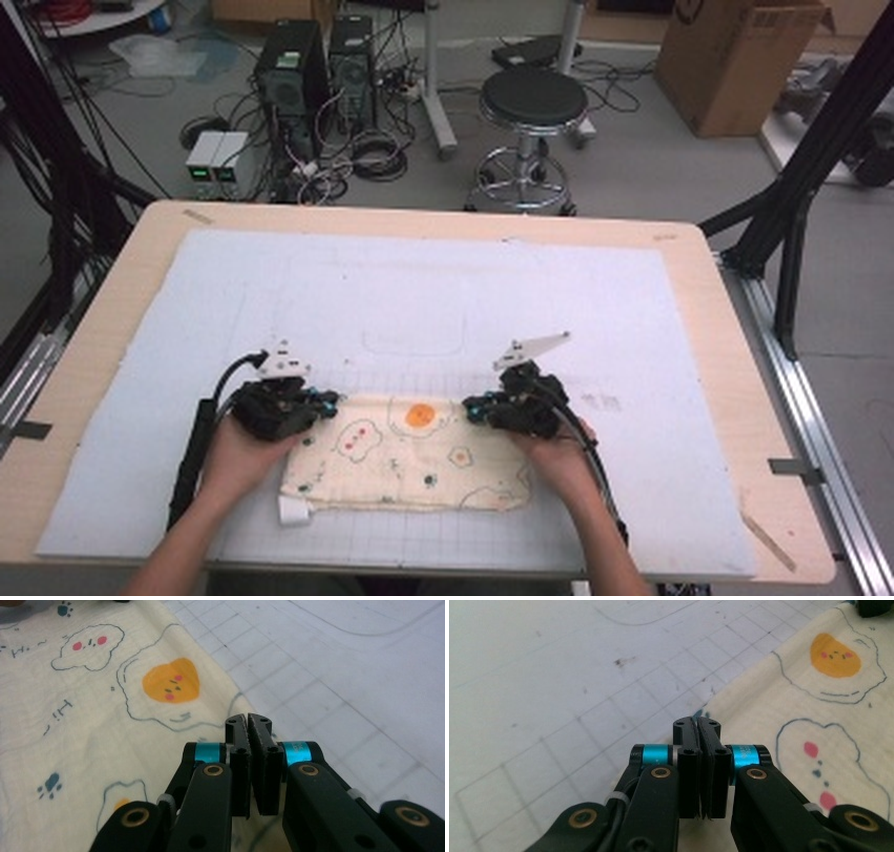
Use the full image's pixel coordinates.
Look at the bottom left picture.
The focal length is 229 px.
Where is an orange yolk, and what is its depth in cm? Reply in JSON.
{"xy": [171, 680], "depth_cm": 14.4}
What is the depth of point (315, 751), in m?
0.08
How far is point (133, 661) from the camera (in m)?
0.16
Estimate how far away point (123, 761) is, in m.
0.13
